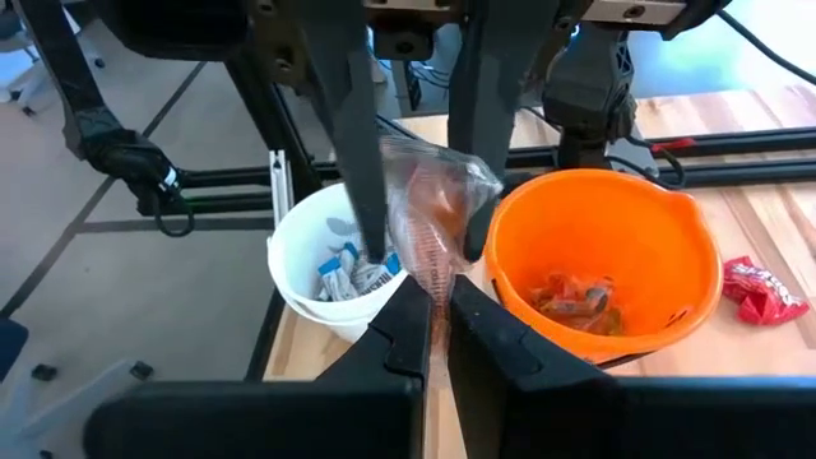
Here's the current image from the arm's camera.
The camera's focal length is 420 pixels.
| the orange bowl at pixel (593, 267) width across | 165 millimeters |
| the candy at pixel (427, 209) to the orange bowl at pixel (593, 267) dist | 363 millimeters |
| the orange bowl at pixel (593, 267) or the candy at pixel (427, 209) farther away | the orange bowl |
